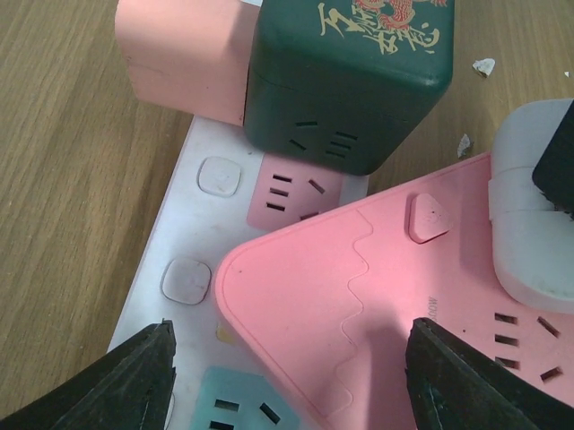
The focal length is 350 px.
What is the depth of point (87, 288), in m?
0.146
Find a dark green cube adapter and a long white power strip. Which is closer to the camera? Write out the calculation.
Dark green cube adapter: pixel (347, 73), depth: about 9.4 cm
Long white power strip: pixel (231, 193), depth: about 13.5 cm
Comparison: 9.4 < 13.5
Answer: dark green cube adapter
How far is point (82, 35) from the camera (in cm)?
18.5
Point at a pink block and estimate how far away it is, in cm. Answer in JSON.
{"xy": [324, 296], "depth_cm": 9.8}
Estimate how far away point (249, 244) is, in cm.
9.9
